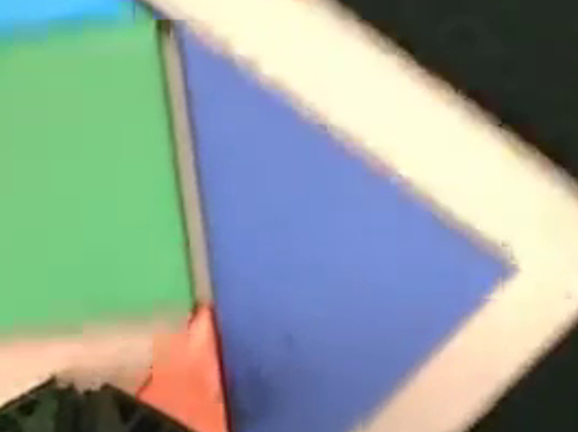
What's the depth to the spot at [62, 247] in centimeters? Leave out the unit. 11.5
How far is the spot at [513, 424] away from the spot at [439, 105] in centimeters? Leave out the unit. 4.6
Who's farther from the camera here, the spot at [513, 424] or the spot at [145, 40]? spot at [513, 424]
